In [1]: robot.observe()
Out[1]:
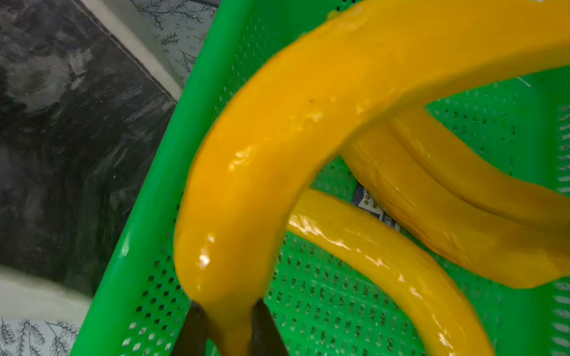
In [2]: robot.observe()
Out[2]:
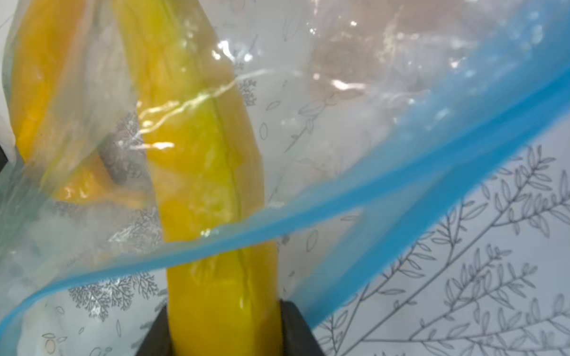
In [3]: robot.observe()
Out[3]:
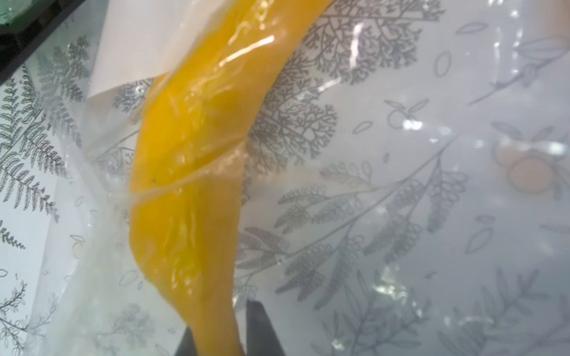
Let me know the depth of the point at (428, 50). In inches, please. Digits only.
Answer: 4.3
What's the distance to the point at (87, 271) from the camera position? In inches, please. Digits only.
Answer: 5.6
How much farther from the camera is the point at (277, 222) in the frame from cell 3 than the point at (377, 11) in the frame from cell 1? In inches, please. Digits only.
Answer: 1.5
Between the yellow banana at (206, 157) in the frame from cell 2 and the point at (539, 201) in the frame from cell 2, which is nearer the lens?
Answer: yellow banana at (206, 157) in the frame from cell 2
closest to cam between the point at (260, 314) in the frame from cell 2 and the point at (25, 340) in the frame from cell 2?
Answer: point at (260, 314) in the frame from cell 2
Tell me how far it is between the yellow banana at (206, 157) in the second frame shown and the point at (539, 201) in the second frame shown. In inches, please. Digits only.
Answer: 4.8
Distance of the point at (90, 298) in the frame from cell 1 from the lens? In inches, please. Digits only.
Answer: 5.8
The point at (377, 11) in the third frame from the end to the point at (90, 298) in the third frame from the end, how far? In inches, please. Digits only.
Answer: 6.5
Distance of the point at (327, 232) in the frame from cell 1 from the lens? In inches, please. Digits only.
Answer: 8.3
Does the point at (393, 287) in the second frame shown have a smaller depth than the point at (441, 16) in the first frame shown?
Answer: nope
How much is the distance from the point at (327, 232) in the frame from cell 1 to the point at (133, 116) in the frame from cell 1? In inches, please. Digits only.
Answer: 5.3
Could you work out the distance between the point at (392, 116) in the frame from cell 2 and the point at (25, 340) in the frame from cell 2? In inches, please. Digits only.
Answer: 9.1
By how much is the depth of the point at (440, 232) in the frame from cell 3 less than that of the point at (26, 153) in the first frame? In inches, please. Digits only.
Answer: 1.0
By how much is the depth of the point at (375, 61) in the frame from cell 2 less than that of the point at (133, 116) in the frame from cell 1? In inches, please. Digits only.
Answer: 0.9
